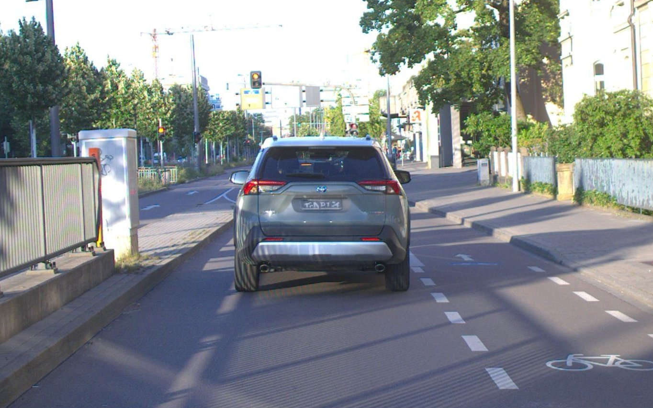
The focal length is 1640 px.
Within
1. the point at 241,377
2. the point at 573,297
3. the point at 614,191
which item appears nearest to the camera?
the point at 241,377

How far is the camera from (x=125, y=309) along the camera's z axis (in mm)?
14919

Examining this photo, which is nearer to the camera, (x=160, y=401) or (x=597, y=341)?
(x=160, y=401)

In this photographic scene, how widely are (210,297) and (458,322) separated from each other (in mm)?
3599

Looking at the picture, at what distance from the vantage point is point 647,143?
35660 mm

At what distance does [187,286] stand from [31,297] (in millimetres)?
6281

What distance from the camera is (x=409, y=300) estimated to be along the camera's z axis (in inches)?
674

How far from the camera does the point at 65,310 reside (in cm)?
1377

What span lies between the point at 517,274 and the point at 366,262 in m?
5.31

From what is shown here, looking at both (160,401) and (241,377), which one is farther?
(241,377)

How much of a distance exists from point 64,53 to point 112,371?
44805mm

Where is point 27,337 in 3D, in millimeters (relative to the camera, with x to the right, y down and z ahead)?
(-2200, 975, 12093)

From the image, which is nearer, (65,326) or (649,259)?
(65,326)

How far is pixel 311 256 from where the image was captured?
1613 cm

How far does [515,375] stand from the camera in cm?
1149

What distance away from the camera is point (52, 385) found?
1084 centimetres

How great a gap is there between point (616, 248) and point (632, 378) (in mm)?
12951

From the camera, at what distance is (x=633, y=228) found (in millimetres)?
29054

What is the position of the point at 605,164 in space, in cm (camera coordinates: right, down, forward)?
(610, -84, 3584)

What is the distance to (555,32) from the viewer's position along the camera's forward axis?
6514 centimetres

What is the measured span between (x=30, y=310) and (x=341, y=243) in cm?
463

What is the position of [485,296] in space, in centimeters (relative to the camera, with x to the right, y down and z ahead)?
(171, 99, 1772)

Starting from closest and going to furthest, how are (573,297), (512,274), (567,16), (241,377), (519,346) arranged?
1. (241,377)
2. (519,346)
3. (573,297)
4. (512,274)
5. (567,16)
